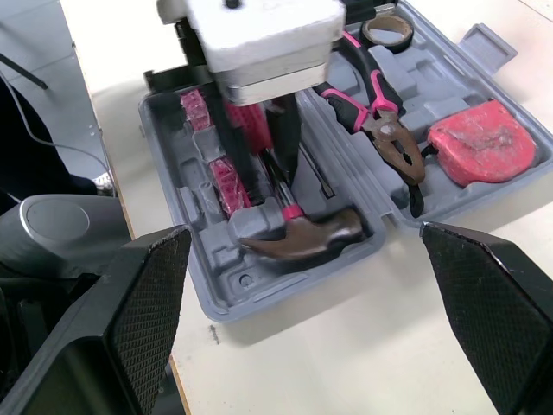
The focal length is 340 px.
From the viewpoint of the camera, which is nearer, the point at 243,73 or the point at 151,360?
the point at 151,360

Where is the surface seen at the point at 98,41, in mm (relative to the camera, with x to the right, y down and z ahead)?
(-189, -178, 353)

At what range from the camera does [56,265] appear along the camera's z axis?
333mm

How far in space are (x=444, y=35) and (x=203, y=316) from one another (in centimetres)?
28.3

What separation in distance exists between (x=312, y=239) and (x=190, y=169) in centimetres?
11.0

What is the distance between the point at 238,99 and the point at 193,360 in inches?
6.18

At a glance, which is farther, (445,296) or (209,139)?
(209,139)

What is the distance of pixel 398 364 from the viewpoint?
0.187m

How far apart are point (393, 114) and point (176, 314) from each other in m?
0.218

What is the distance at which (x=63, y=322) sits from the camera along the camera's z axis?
0.191 feet

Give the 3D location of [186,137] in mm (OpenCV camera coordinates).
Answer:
(-73, -58, 272)

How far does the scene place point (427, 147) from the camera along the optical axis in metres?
0.237

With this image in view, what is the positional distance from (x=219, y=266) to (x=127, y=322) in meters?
0.160

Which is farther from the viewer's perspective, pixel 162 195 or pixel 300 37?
pixel 162 195

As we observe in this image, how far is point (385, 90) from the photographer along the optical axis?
0.257 meters

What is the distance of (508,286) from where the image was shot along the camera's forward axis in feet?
0.212

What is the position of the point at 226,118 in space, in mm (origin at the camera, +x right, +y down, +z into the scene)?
(-29, -53, 195)

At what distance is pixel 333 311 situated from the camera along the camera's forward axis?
0.204 m

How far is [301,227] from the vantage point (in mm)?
216

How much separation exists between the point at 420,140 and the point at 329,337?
6.07 inches

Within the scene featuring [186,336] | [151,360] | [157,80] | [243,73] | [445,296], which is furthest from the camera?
[186,336]

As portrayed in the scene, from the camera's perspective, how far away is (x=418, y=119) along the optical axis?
0.805 feet

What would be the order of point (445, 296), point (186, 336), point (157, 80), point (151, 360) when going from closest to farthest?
point (151, 360) → point (445, 296) → point (157, 80) → point (186, 336)
